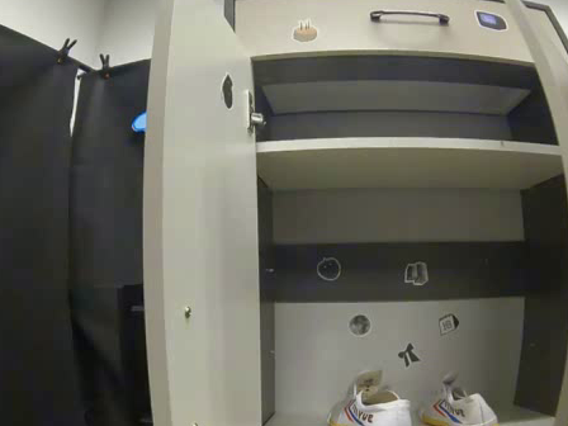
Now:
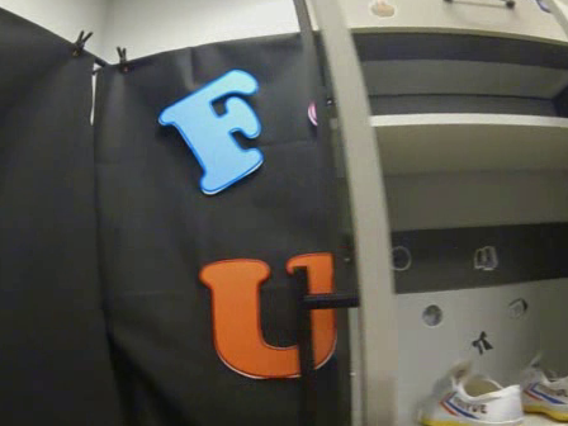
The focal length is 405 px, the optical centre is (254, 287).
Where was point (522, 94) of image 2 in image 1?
[475, 110]
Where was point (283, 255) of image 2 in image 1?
hidden
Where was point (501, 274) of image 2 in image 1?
[432, 290]
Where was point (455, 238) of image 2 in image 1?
[387, 253]
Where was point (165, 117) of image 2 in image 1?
[138, 123]
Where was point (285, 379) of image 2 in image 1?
hidden
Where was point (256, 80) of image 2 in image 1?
hidden
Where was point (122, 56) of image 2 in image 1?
[105, 62]
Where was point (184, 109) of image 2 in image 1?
[154, 117]
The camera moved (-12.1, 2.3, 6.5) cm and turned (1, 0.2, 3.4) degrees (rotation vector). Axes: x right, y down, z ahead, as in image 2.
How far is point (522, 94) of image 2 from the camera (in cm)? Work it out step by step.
Match in image 1: (475, 110)
Lens distortion: too large to triangulate
Depth ~ 56.6 cm
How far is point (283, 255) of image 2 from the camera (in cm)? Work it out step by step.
Match in image 1: hidden, so can't triangulate
Depth ~ 94.1 cm
